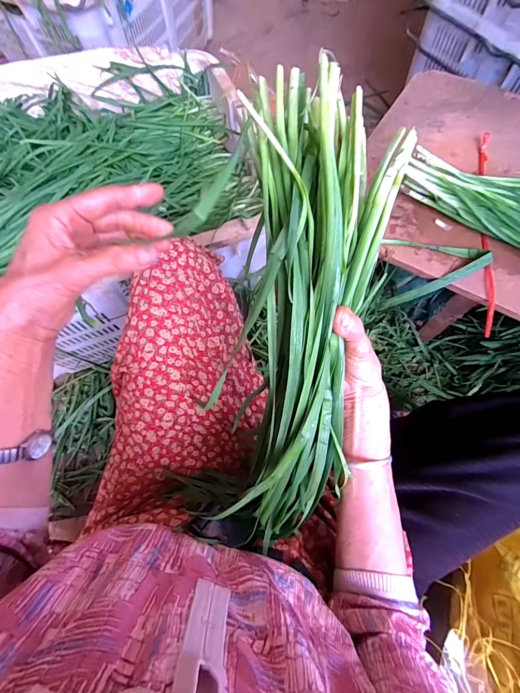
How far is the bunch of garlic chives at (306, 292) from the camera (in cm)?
28.0
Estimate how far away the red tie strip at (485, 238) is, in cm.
48.1
